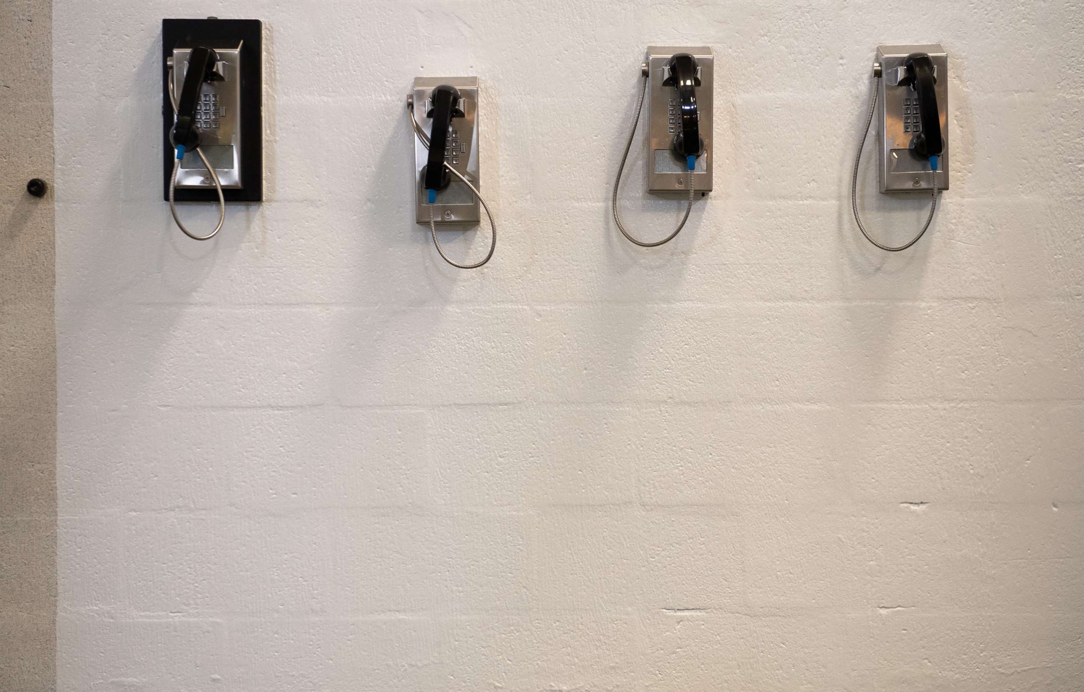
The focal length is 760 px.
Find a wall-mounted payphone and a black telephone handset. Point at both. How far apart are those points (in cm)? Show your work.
Wall-mounted payphone: pixel (211, 113), depth ≈ 150.3 cm
Black telephone handset: pixel (686, 106), depth ≈ 142.9 cm
Offset in the image plane ≈ 93.1 cm
Depth offset = 150.3 − 142.9 = 7.4 cm
Straight-line distance = √(offset in the image plane² + depth offset²) = √(93.1² + 7.4²) = 93.4 cm
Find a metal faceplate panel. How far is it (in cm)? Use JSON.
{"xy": [455, 155], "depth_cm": 151.3}
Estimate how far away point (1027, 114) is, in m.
1.55
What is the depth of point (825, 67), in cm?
155.4
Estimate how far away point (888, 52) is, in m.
1.53
